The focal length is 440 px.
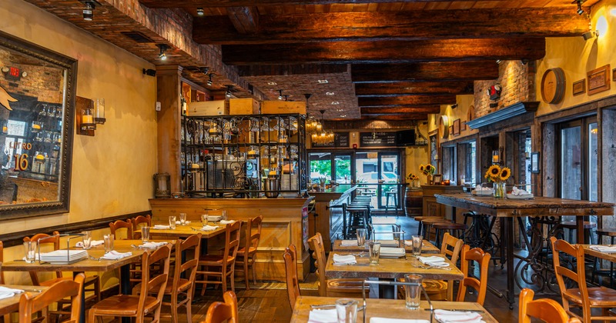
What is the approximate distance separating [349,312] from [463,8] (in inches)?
207

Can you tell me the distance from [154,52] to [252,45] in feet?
5.30

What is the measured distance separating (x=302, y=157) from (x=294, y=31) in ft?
6.32

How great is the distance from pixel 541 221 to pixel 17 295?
18.5 feet

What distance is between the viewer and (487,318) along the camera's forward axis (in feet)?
6.63

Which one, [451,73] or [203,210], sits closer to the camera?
[203,210]

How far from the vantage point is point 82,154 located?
4766mm

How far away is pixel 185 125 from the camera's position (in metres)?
6.68

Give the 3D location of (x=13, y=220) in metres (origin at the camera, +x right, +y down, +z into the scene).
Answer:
(-2.55, 0.51, 3.84)

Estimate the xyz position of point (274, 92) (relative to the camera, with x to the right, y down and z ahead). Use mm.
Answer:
(-717, -1475, 9516)

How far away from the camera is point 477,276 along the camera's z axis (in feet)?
20.1

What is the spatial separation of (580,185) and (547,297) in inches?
90.6

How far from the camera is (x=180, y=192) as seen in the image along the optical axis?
6.31 metres

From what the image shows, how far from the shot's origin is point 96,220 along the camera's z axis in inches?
196

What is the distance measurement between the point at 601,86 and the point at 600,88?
0.04m

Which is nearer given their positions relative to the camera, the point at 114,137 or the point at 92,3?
the point at 92,3

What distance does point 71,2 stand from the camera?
393 centimetres

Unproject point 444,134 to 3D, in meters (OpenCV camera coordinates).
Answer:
(3.94, -0.77, 12.82)

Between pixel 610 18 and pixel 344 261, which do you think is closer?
pixel 344 261

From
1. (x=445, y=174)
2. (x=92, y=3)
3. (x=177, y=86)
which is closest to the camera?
(x=92, y=3)

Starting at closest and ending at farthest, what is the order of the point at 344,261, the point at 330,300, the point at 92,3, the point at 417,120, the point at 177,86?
1. the point at 330,300
2. the point at 344,261
3. the point at 92,3
4. the point at 177,86
5. the point at 417,120

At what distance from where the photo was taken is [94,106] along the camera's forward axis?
4812 mm

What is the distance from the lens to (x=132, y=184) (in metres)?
5.73
